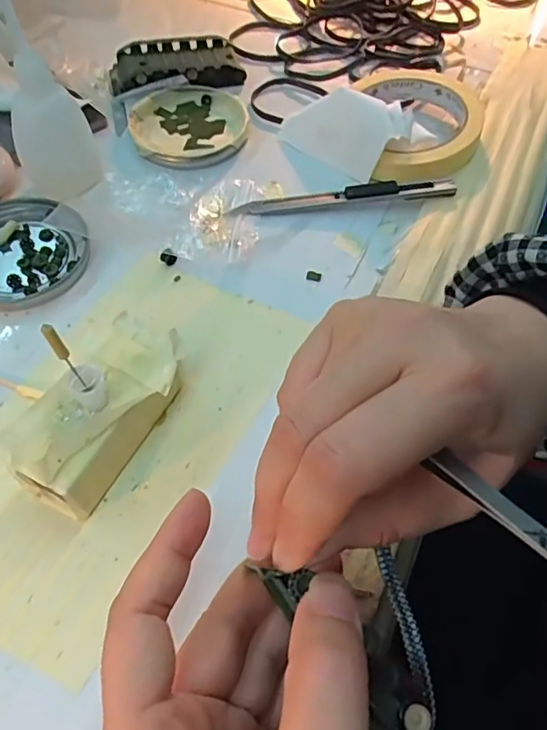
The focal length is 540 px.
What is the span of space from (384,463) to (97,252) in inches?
9.23

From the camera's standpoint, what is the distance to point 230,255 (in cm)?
31.0

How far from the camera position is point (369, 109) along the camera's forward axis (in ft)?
1.10

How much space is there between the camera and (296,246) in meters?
0.32

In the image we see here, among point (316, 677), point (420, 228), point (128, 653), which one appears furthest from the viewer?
point (420, 228)

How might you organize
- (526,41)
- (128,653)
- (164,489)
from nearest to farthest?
(128,653)
(164,489)
(526,41)

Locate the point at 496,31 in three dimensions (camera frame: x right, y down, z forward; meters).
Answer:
(0.190, -0.284, 0.460)

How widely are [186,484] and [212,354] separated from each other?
0.07 meters

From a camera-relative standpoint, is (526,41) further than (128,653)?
Yes

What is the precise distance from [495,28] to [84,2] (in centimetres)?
35.8

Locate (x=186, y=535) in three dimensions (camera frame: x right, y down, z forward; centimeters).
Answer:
(-2.9, 5.7, 17.9)

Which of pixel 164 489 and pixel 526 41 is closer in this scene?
pixel 164 489

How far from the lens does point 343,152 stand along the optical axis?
0.35 metres

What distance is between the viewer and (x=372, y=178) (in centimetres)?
35.1

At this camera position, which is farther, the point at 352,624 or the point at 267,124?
the point at 267,124

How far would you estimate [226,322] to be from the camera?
0.961 ft

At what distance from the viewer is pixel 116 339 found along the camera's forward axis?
0.24 metres

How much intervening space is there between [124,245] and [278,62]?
8.66 inches

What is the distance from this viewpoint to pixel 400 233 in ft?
1.07

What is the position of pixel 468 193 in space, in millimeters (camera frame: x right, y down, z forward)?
(121, -106, 335)

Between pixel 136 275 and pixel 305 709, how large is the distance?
9.33 inches

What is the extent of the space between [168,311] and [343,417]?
17.6 centimetres

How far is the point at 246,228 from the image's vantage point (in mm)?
326
